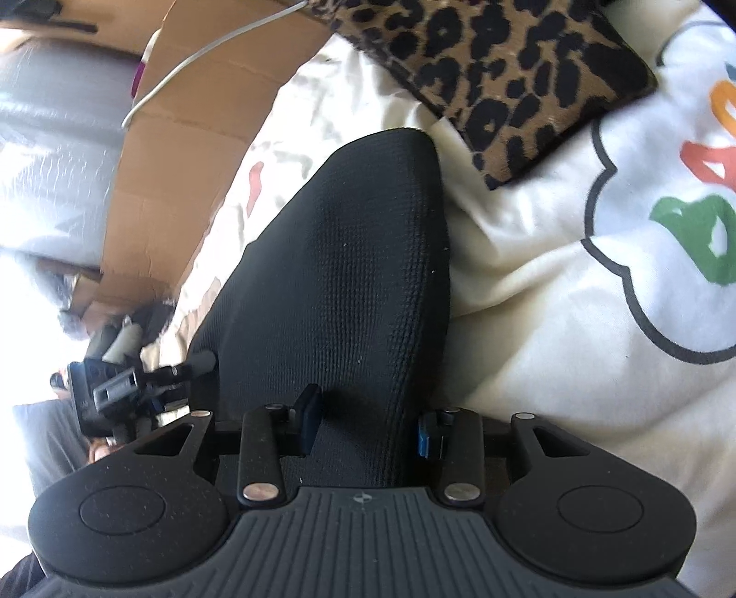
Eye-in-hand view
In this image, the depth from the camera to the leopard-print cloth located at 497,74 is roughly 12.0 centimeters.
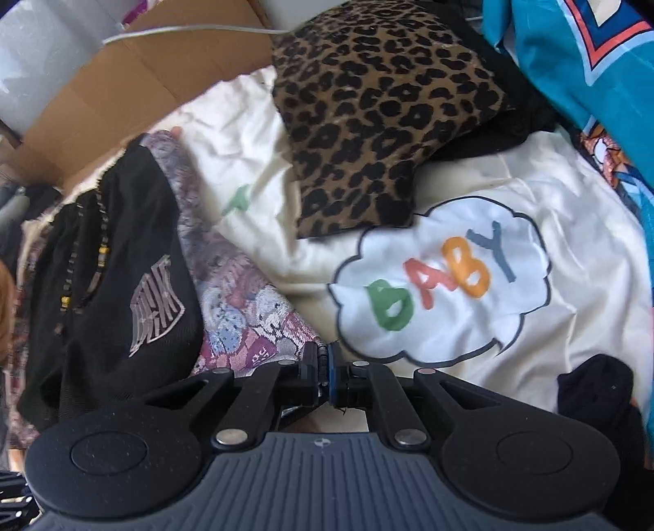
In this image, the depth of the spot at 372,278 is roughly 22.3 centimeters.
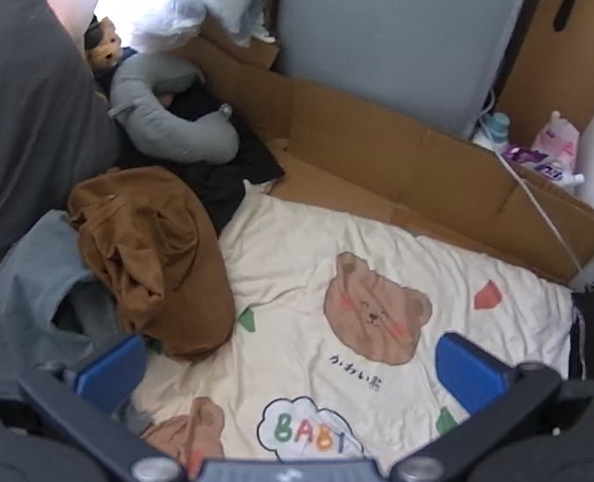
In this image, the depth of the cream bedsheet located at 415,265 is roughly 85.9 centimeters.
